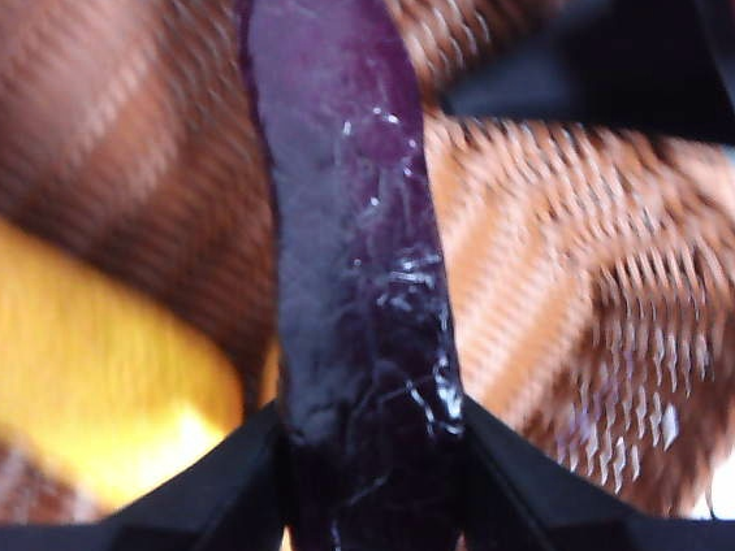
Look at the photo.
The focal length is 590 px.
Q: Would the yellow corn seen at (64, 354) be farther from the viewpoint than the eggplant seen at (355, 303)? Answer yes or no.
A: Yes
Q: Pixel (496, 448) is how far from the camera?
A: About 3.8 inches
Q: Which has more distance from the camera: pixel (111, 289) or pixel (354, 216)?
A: Pixel (111, 289)
